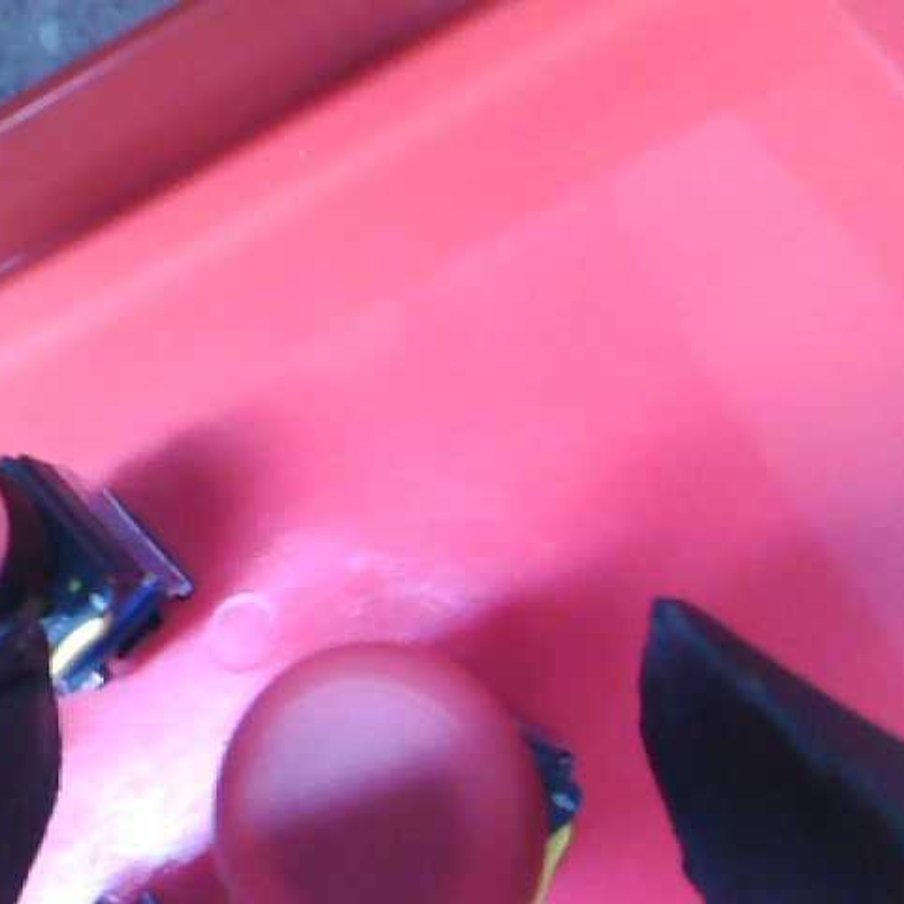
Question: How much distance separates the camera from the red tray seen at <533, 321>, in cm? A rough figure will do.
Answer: It's about 19 cm away.

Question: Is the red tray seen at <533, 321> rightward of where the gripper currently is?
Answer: yes

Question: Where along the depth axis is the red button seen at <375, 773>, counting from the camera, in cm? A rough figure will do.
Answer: That's 10 cm.

